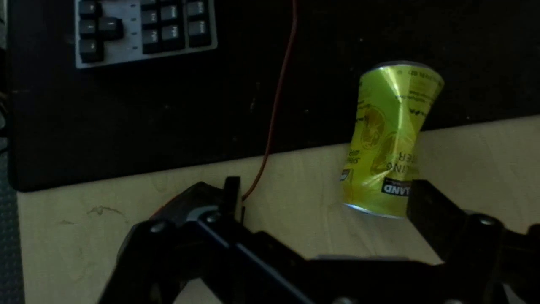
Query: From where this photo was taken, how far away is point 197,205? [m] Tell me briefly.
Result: Point 197,205 sits 0.248 m from the camera.
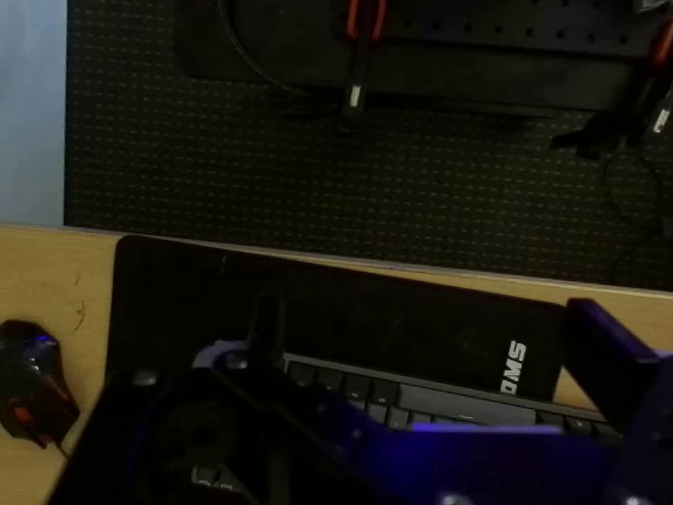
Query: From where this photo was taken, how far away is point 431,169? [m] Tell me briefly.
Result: Point 431,169 sits 1.120 m from the camera.
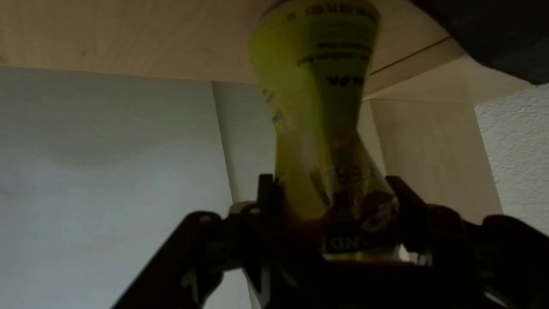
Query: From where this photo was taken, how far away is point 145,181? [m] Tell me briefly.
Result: Point 145,181 sits 0.500 m from the camera.
